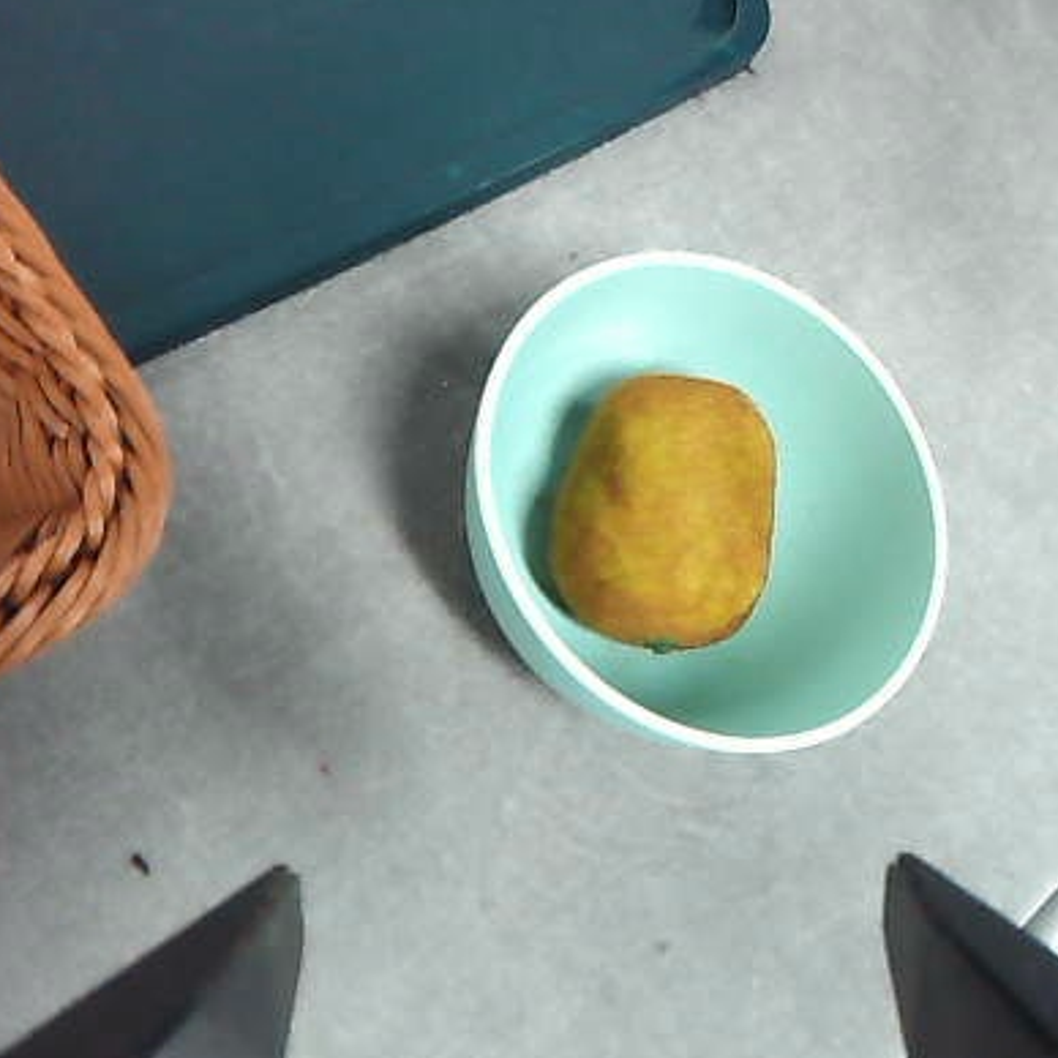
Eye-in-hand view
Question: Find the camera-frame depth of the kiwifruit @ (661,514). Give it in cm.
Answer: 29cm.

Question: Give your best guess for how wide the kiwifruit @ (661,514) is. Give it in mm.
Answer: 54mm wide.

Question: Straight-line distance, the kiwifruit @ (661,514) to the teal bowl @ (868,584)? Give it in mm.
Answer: Looks like 62mm.

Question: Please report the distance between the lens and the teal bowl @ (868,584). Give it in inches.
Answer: The camera is 12in from the teal bowl @ (868,584).

